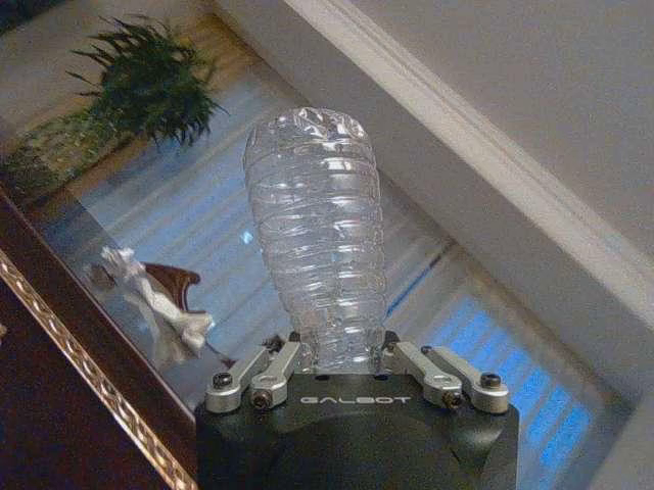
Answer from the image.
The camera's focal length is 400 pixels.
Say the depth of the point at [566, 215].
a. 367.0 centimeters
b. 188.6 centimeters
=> b
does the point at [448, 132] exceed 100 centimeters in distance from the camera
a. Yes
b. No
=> a
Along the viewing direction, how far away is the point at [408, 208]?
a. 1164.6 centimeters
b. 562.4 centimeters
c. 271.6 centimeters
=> c
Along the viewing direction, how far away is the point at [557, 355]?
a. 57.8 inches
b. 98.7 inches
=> b
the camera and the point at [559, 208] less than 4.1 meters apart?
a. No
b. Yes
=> b
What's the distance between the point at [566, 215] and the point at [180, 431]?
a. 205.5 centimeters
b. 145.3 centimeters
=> a
